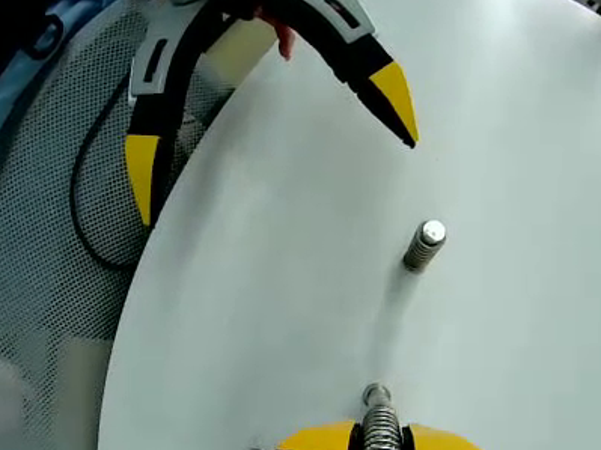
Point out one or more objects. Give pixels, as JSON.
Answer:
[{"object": "mesh chair", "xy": [29, 280]}]

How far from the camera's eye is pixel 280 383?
18.5cm

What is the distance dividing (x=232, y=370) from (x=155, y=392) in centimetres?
7.1

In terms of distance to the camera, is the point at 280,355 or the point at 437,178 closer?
the point at 280,355

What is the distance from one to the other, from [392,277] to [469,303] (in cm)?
5.4

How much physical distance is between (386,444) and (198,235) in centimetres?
19.5

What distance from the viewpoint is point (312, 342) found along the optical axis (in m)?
0.191

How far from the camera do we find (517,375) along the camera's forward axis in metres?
0.155

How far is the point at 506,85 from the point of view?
243 mm

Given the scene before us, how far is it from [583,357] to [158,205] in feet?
0.978

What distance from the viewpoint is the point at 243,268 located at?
21.8 cm

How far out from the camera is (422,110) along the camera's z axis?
242 millimetres

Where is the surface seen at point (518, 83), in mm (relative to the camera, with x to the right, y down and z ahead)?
(204, -154, 242)

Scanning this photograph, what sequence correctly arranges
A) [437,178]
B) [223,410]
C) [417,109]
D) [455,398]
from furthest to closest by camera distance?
[417,109], [437,178], [223,410], [455,398]

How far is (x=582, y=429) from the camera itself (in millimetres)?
124

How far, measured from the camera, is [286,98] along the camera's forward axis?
26.9 cm

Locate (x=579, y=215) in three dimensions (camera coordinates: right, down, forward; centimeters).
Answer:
(22.0, -1.7, 18.4)

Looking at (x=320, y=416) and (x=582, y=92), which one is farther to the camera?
(x=582, y=92)
